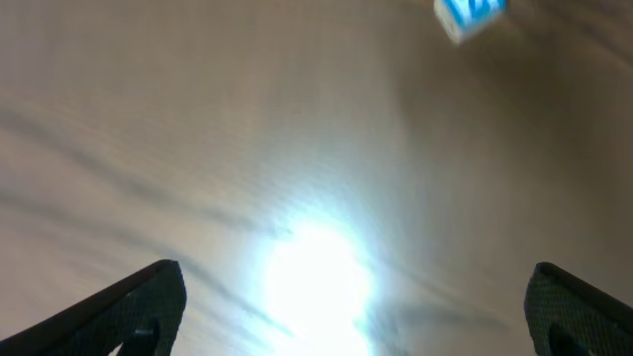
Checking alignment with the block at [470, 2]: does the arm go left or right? Right.
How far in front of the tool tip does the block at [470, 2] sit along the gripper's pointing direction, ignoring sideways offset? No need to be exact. ~16cm.
